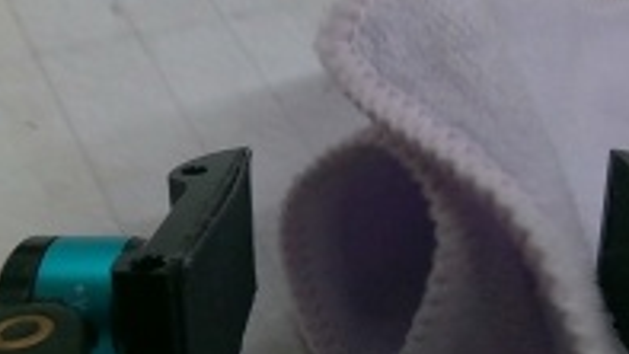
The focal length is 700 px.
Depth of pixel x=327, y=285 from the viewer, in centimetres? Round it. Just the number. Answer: 10
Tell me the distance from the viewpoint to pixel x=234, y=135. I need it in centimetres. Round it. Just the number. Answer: 14
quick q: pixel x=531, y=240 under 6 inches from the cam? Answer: yes
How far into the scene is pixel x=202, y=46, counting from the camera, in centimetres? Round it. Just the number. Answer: 15
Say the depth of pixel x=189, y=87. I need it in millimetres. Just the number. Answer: 140
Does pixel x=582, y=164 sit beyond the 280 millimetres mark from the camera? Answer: no
